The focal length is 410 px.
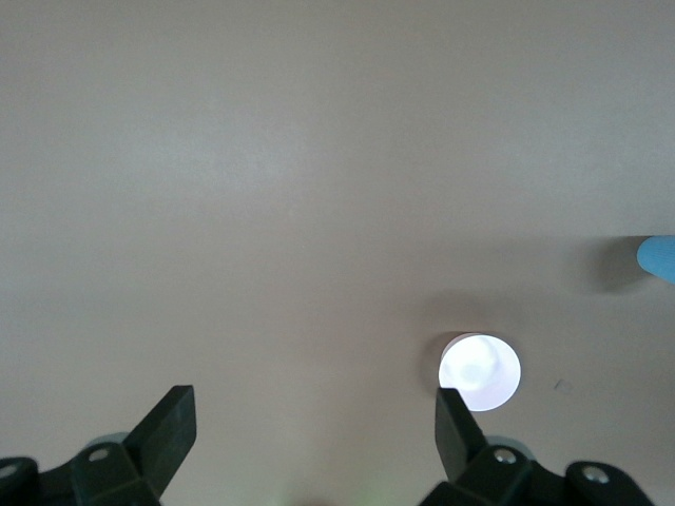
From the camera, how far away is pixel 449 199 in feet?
1.98

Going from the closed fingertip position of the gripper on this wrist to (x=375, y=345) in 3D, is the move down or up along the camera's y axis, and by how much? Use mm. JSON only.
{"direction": "down", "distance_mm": 77}

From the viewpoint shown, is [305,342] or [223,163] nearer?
[223,163]

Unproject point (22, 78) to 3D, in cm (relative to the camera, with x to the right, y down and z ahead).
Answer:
(-47.5, -26.8, 60.7)

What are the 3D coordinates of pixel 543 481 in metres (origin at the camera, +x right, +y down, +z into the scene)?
(0.052, 0.057, 0.103)

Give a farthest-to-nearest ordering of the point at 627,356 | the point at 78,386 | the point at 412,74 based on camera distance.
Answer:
the point at 78,386 → the point at 627,356 → the point at 412,74

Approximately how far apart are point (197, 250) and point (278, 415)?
0.30 metres

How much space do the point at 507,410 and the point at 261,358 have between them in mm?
407

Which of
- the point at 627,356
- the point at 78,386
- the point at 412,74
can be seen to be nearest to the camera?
the point at 412,74

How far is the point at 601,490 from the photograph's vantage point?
0.10 m

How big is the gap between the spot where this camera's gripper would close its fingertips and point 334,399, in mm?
529

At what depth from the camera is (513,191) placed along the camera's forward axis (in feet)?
1.96

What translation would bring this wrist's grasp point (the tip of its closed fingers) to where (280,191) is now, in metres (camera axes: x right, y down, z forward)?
(-0.081, -0.162, 0.451)

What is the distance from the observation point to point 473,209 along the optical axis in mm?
605

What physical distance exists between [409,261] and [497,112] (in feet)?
0.82

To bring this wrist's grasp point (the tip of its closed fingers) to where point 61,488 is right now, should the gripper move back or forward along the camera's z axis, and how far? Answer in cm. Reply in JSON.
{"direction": "back", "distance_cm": 6.2}

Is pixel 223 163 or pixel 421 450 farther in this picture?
pixel 421 450

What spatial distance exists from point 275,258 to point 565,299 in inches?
17.66

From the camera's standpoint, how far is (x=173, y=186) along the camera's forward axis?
24.48 inches

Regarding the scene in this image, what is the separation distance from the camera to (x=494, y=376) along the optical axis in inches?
25.07

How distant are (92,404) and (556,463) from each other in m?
0.78

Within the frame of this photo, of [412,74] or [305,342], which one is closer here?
[412,74]

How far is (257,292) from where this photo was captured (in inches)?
25.31

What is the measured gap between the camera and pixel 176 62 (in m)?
0.59

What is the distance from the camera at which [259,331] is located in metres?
0.65

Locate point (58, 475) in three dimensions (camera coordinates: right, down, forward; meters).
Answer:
(-0.074, 0.058, 0.107)

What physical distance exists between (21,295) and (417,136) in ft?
2.23
